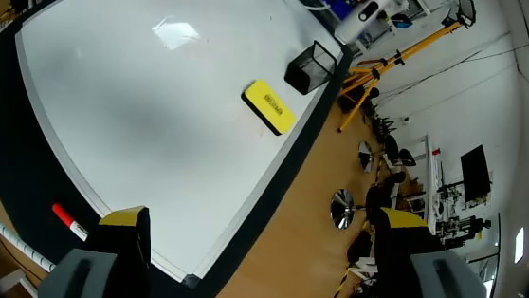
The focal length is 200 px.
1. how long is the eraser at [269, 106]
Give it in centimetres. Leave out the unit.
11.6
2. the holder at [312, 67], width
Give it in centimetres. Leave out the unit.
8.6
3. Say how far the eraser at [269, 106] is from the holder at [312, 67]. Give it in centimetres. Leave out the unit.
13.6
